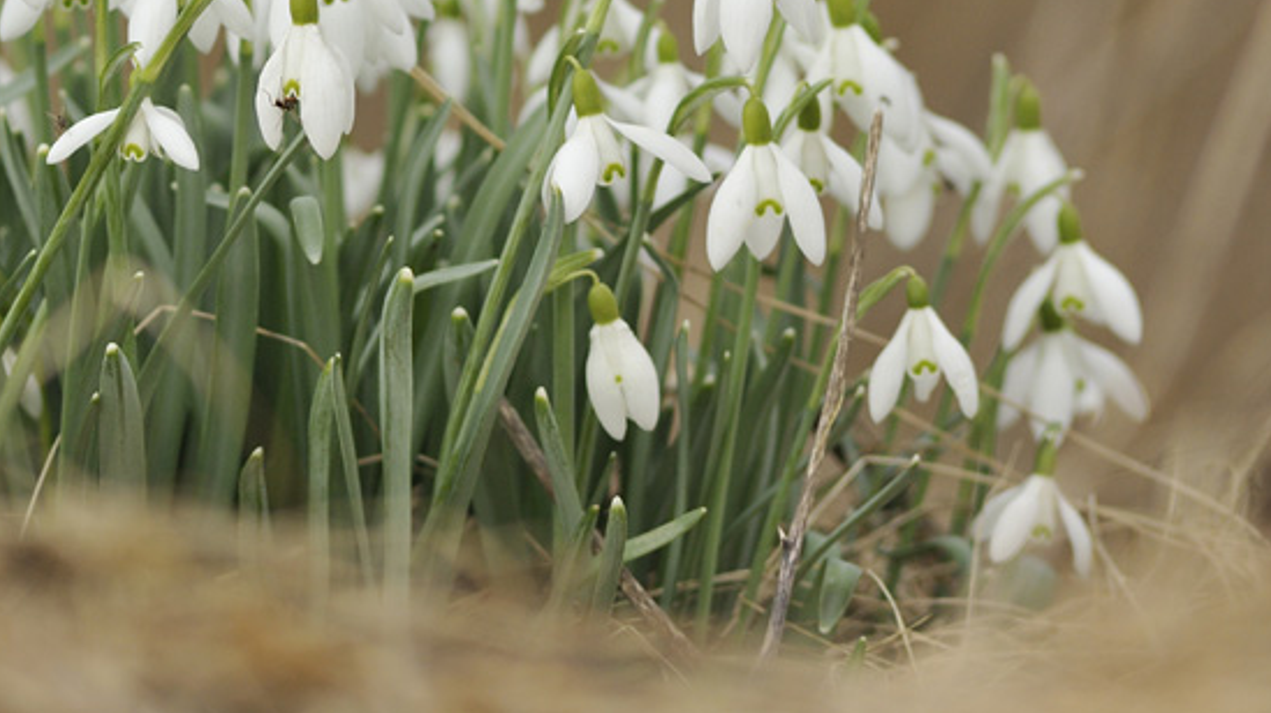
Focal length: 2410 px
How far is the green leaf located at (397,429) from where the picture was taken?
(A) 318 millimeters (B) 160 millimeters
A
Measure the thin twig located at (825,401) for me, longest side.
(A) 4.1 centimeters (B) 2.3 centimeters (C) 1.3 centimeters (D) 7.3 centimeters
D
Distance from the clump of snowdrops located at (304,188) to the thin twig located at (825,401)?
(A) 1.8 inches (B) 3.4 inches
B
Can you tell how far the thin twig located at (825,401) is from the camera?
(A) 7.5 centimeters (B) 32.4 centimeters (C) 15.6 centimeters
B
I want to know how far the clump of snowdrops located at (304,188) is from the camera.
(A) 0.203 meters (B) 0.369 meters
B
